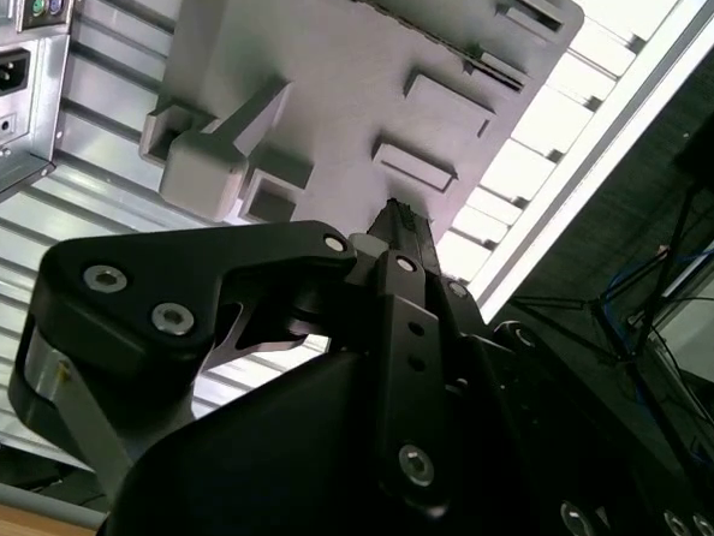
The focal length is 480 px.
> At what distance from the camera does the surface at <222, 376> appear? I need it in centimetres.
45.3 centimetres from the camera.
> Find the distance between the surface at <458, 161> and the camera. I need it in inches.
Close to 12.6 inches.
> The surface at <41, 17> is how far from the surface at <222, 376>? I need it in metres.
~0.312 metres
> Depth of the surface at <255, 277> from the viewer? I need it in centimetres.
9.9 centimetres, roughly.
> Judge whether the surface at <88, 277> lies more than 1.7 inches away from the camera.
Yes.
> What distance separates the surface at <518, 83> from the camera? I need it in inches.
Looks like 10.6 inches.
